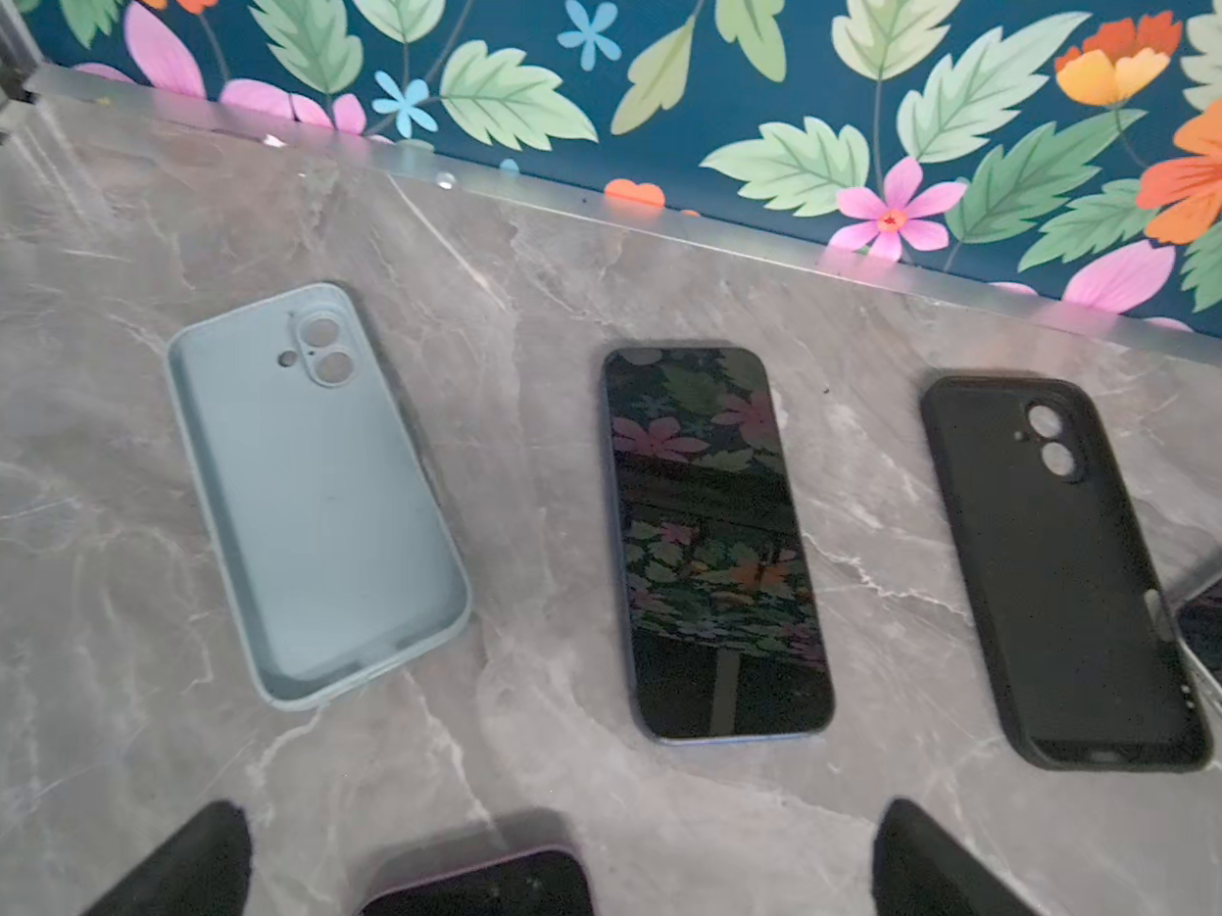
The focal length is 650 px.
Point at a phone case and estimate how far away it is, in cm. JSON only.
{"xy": [339, 557], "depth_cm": 23.7}
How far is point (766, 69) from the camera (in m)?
0.294
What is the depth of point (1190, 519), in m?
0.286
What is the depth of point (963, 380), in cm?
29.6
